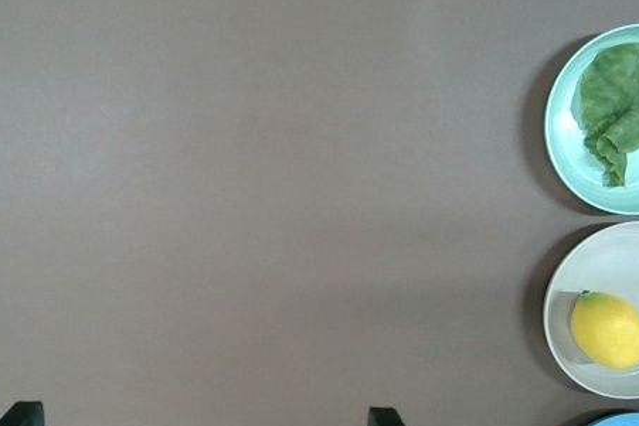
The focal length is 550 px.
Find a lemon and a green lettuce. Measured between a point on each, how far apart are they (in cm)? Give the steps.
Lemon: at (609, 327), depth ≈ 56.0 cm
Green lettuce: at (628, 104), depth ≈ 57.9 cm
Offset in the image plane ≈ 23.7 cm
Depth offset = 57.9 − 56.0 = 1.9 cm
Distance = √(offset in the image plane² + depth offset²) = √(23.7² + 1.9²) = 23.8 cm
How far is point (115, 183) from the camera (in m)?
0.60
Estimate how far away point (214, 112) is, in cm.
58.9
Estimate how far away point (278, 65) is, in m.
0.58
